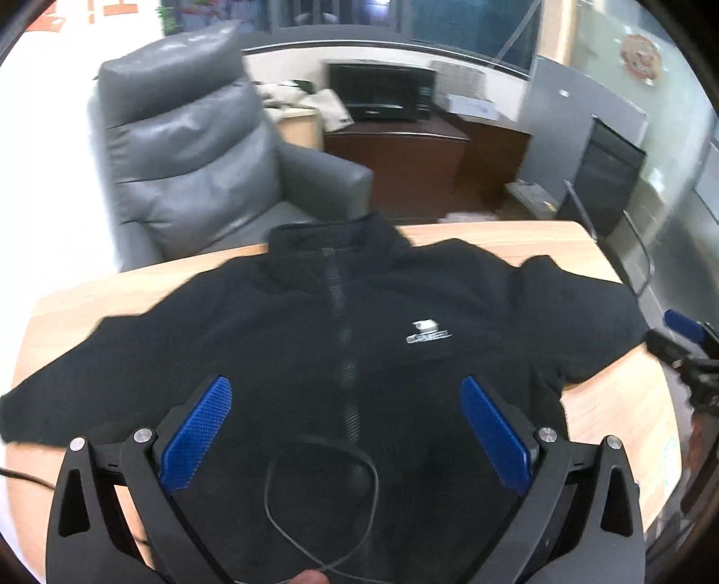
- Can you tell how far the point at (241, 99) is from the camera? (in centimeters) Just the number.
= 67.9
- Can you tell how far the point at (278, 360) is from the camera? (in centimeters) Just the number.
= 28.5
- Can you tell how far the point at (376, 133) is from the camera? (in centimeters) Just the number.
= 101.9
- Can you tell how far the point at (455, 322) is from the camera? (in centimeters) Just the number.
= 31.4
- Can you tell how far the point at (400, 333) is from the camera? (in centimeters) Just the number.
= 30.6
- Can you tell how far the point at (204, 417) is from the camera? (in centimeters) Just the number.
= 8.0
